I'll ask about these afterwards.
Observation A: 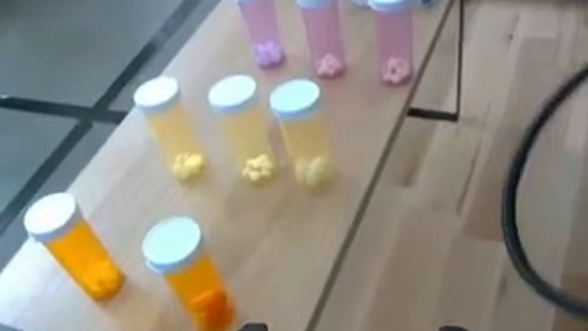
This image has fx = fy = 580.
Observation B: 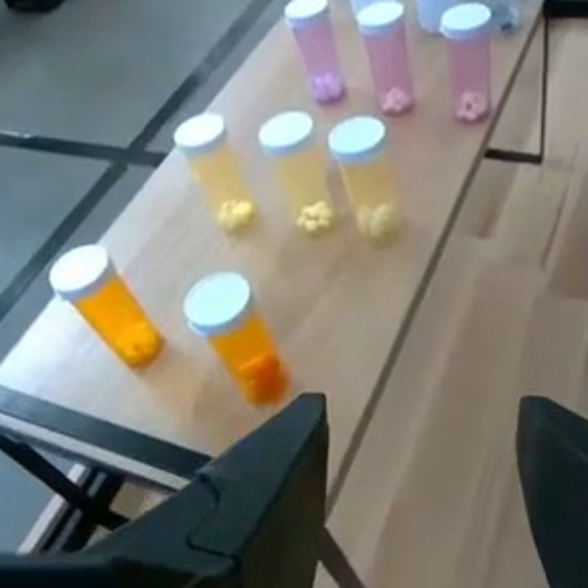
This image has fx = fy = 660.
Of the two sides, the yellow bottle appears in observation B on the left.
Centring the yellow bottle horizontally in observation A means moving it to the right.
